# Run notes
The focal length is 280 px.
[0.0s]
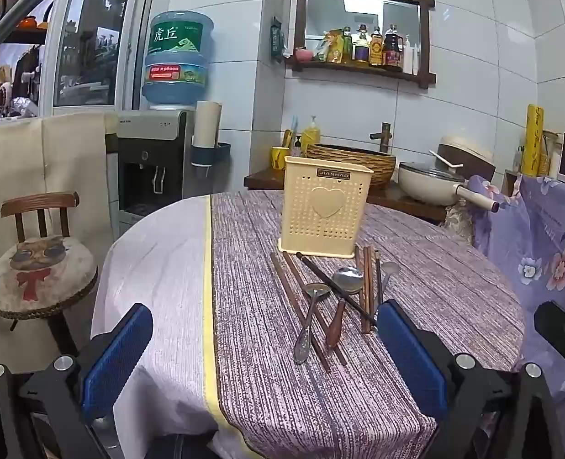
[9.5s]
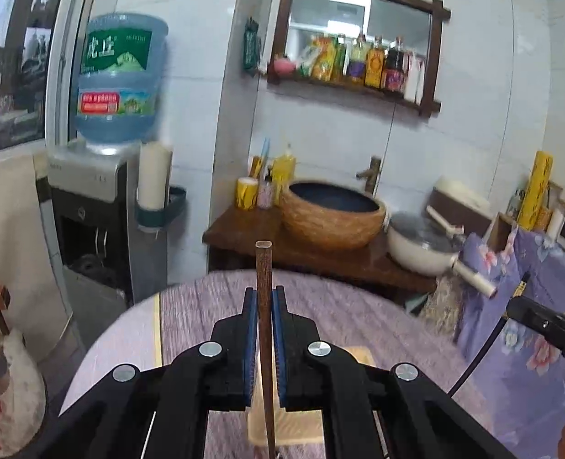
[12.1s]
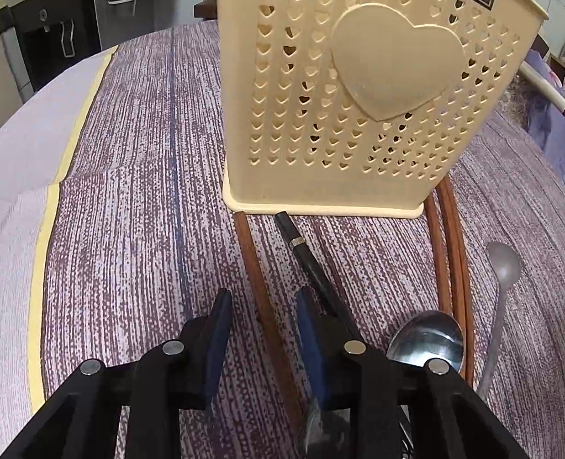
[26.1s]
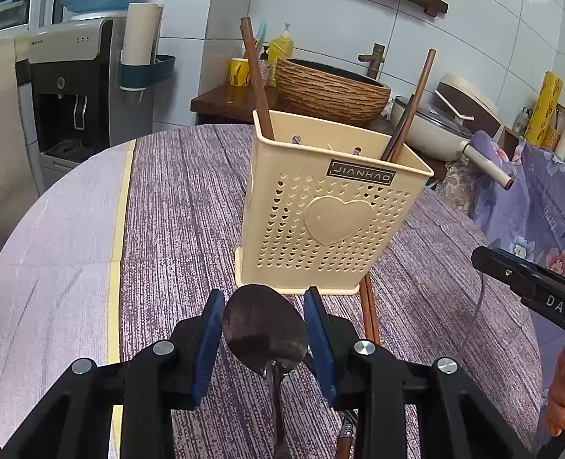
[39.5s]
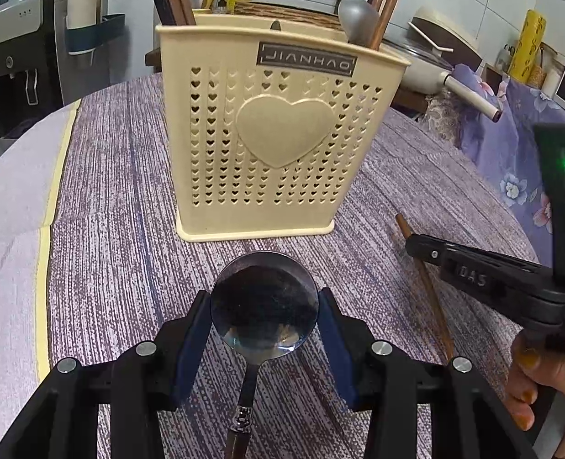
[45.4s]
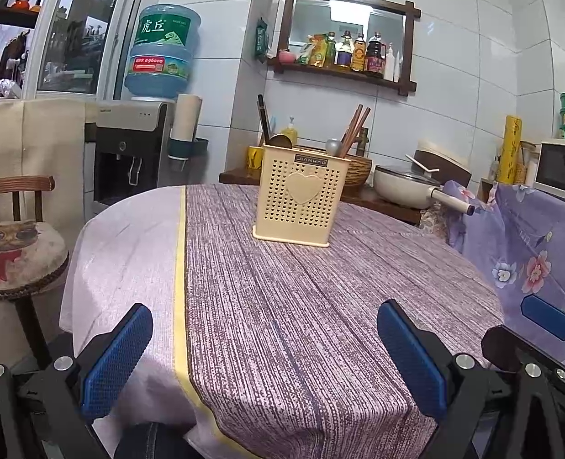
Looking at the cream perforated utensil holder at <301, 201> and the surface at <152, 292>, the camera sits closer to the surface at <152, 292>.
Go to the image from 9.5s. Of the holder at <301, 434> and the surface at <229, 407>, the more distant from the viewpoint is the holder at <301, 434>.
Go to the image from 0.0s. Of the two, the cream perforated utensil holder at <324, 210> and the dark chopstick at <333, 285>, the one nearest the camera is the dark chopstick.
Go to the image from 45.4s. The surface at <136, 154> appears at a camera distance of 873 mm.
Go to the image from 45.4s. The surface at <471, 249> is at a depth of 838 mm.
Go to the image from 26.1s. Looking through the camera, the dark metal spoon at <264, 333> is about 101 mm away.
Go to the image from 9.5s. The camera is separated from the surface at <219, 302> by 589 mm.
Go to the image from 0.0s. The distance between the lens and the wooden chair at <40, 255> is 505 mm.
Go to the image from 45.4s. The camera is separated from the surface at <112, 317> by 213 mm.
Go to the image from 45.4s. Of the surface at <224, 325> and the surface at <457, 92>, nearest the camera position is the surface at <224, 325>.
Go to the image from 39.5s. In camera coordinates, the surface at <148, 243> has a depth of 198 mm.
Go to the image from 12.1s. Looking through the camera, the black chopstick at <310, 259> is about 141 mm away.
